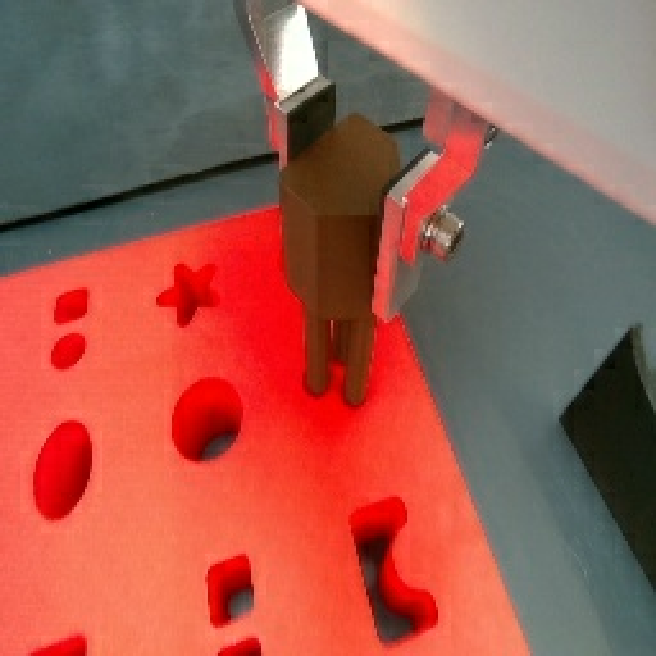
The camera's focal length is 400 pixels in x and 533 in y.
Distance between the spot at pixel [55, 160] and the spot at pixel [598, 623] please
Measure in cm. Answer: 44.2 cm.
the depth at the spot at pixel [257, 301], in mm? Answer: 235 mm.
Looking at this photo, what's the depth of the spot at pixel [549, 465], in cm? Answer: 24.4 cm.
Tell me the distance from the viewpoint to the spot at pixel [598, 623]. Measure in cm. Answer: 20.6 cm.
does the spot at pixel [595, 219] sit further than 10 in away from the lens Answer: Yes.
